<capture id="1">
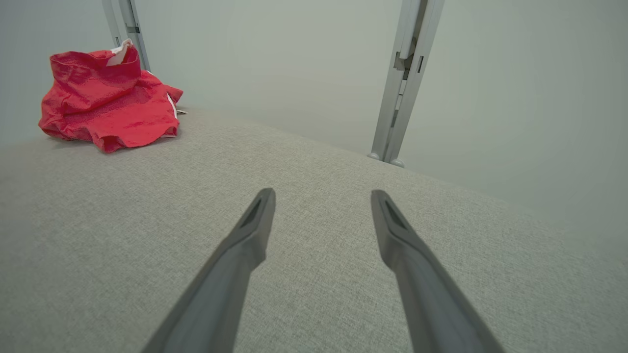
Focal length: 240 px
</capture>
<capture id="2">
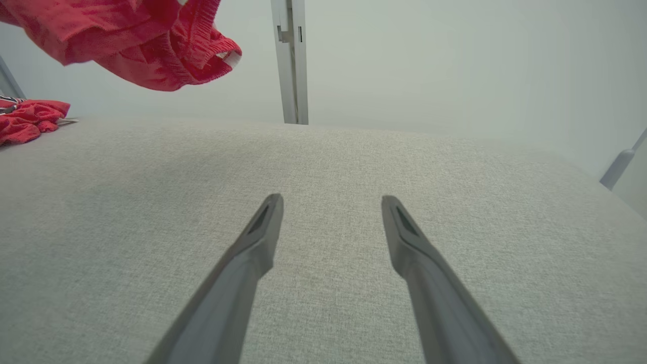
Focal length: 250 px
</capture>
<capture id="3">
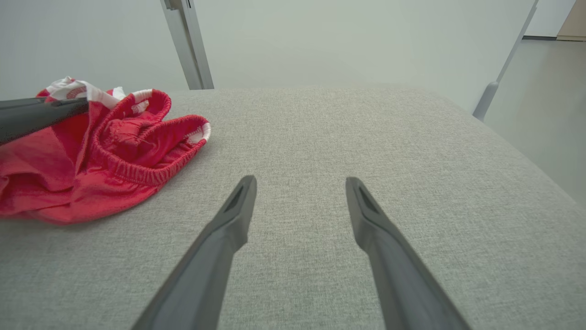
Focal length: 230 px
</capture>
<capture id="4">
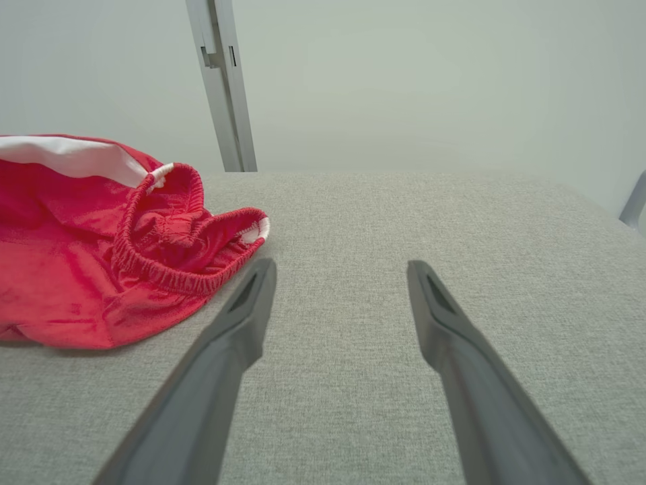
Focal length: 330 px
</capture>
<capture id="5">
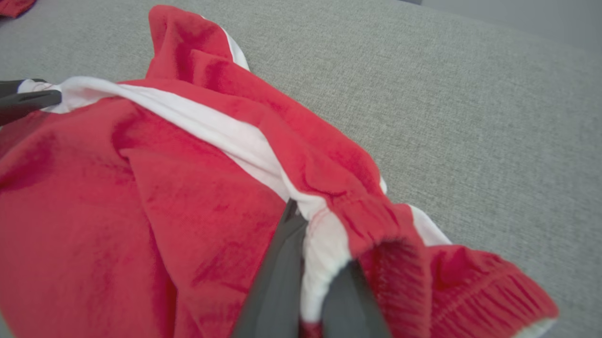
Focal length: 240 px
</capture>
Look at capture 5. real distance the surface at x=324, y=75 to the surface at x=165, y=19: 115 mm
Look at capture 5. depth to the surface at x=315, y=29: 189 mm
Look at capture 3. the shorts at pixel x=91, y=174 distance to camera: 173 mm
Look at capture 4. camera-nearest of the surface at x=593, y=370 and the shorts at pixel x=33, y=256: the surface at x=593, y=370
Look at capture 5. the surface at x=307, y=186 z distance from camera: 90 mm
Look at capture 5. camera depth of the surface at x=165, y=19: 155 mm
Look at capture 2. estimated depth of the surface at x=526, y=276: 196 mm
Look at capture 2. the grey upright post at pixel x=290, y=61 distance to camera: 675 mm
